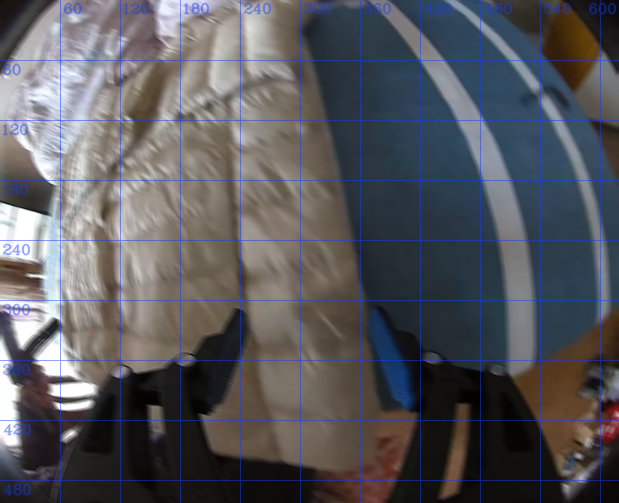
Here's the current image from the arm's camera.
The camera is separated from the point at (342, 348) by 15.4 centimetres.
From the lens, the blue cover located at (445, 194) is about 16.1 centimetres away.
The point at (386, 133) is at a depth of 17.8 centimetres.
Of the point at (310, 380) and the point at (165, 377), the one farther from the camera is the point at (310, 380).
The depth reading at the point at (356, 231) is 17.7 centimetres.
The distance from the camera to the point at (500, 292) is 13.7 centimetres.
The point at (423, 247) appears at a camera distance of 16.3 centimetres.
